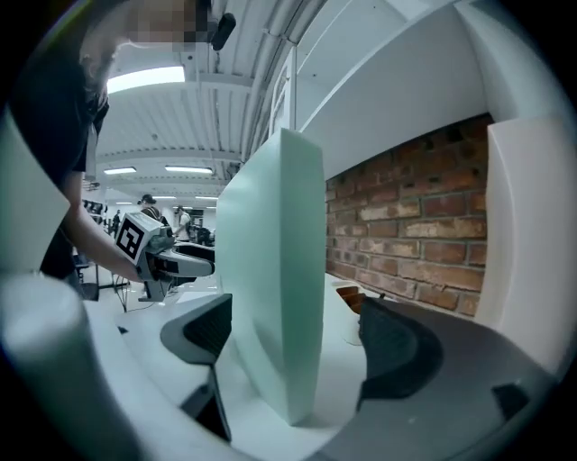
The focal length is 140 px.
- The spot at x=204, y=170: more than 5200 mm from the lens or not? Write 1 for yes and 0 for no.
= 0
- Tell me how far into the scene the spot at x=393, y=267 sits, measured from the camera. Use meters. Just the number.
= 0.358
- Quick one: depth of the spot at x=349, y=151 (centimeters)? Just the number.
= 35.3
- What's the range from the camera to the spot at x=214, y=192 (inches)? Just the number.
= 143.6
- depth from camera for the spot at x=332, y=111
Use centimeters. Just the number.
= 21.6
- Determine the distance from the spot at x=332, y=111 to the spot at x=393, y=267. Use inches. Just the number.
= 17.7
